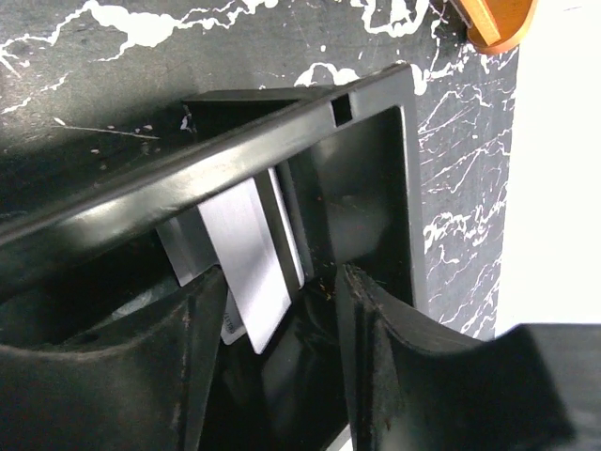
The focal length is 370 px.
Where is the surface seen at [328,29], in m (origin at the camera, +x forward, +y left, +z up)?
(0.186, -0.014, 0.101)

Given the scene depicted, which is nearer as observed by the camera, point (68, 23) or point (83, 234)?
point (83, 234)

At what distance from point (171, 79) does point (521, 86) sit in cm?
36.9

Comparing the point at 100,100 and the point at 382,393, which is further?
the point at 100,100

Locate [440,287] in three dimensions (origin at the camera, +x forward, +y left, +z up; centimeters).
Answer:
(35.1, -13.3, -5.6)

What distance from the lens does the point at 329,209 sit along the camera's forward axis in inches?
6.44

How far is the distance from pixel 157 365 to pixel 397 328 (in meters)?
0.050

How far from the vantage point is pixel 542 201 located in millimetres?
413

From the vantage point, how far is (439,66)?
10.31 inches

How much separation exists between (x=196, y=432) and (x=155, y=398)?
0.038 metres

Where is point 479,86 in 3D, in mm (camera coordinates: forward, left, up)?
(310, -151, 120)

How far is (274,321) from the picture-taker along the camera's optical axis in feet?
0.585

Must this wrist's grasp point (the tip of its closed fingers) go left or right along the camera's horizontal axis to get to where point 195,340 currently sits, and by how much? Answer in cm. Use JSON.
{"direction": "left", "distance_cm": 2.0}

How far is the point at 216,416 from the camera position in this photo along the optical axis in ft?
0.483

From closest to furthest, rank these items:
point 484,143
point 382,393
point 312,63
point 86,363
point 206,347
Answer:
point 86,363, point 382,393, point 206,347, point 312,63, point 484,143

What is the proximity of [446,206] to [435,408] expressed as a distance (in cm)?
28.9

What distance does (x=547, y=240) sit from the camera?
42.6cm

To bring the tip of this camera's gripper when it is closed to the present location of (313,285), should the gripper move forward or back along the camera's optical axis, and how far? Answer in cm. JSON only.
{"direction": "forward", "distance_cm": 5.0}

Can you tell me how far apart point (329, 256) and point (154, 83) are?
0.105 meters

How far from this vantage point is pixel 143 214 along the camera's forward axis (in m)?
0.066

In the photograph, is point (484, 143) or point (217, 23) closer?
point (217, 23)

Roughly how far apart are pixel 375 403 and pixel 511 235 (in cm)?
44.6

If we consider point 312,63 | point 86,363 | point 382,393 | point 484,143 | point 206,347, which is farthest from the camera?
point 484,143

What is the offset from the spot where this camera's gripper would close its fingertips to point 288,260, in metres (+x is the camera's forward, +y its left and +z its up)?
(0.038, -0.002, 0.001)

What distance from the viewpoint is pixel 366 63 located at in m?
0.210

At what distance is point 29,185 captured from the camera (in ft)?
0.385

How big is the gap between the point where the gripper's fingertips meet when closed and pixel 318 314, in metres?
0.047
